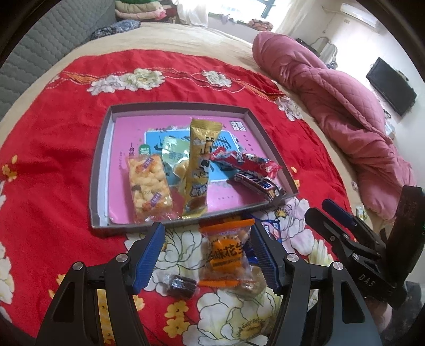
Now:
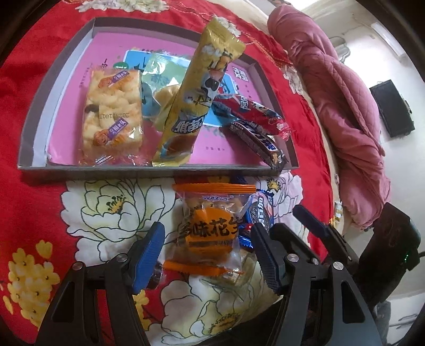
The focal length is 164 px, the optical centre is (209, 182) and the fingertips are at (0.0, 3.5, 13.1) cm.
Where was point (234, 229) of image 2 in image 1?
[239, 250]
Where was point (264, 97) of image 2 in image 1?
[261, 141]
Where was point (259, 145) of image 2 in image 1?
[257, 187]
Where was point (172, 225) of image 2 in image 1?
[201, 255]
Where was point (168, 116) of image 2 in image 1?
[186, 186]
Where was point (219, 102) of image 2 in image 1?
[222, 161]
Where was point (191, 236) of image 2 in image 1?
[214, 259]
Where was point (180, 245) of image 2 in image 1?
[207, 267]
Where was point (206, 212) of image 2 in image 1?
[221, 242]
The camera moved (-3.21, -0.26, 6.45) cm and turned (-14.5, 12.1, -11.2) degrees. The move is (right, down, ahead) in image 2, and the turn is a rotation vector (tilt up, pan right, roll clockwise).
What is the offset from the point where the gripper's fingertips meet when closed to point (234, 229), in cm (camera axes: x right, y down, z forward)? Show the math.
Match in image 1: (239, 250)
Lens distortion: small
Without the rotation = (239, 250) rotated by (14.5, -12.1, 11.2) degrees = (194, 206)
Disparity in x = 194 - 234 = -40 px
Pixels from centre = 194 - 209 = -15 px
Depth = (focal length * move right - pixels from centre * move ahead) / disparity = (164 * (-3.21) - (-15) * 6.45) / (-40) = (-526.44 - (-96.75)) / (-40) = -429.69 / (-40) = 10.7 cm
Right of the camera ≈ 1.7 cm
Down from the camera ≈ 3.2 cm
From the fingertips = (right, down, depth) - fingertips = (1.7, 3.2, 10.7) - (0.0, 3.5, 13.1) = (1.7, -0.3, -2.4) cm
Would closing now pinch that exact spot? yes
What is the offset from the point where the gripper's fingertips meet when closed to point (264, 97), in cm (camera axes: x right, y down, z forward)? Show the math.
Match in image 1: (261, 141)
Lens distortion: too large to triangulate
Depth by eye ≈ 25.0 cm
Right of the camera ≈ 9.8 cm
Down from the camera ≈ -14.9 cm
From the fingertips = (right, down, depth) - fingertips = (9.8, -14.9, 25.0) - (0.0, 3.5, 13.1) = (9.8, -18.4, 11.9) cm
Would closing now pinch that exact spot? no
